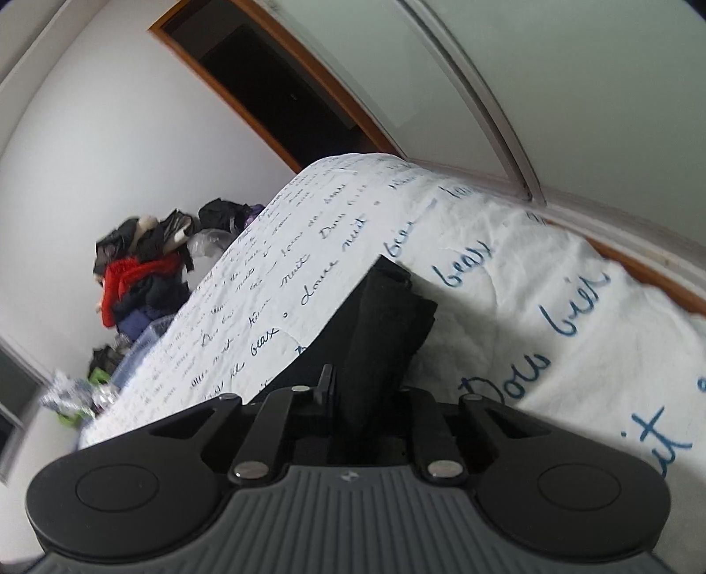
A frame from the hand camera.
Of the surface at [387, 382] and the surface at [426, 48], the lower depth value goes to the surface at [387, 382].
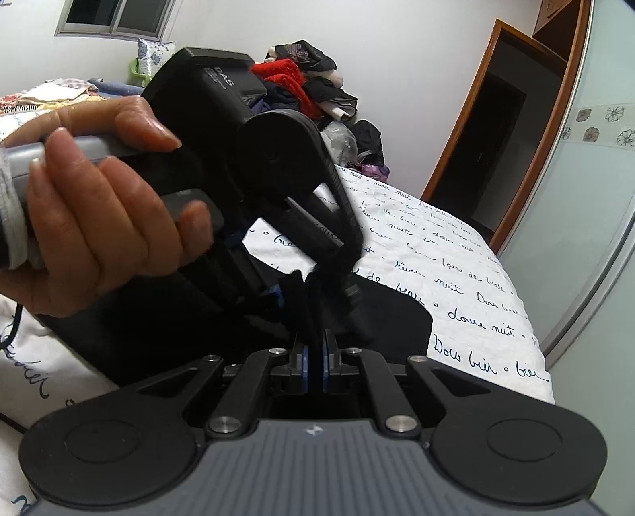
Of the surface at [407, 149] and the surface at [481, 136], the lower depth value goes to the surface at [407, 149].
